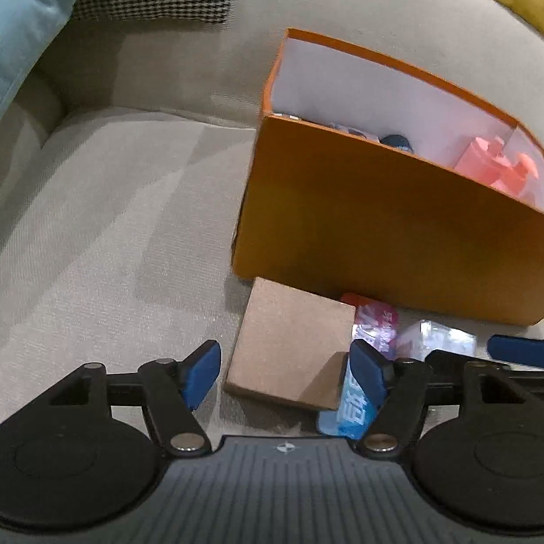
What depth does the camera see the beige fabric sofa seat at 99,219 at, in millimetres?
Estimated at 211 mm.
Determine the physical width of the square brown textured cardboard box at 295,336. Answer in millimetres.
Maybe 46 mm.
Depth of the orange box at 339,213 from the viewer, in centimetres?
I'd say 15 cm.
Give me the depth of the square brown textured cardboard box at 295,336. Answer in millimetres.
Around 140 mm.
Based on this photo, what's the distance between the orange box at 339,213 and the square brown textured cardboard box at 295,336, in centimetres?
Somewhere around 6 cm.
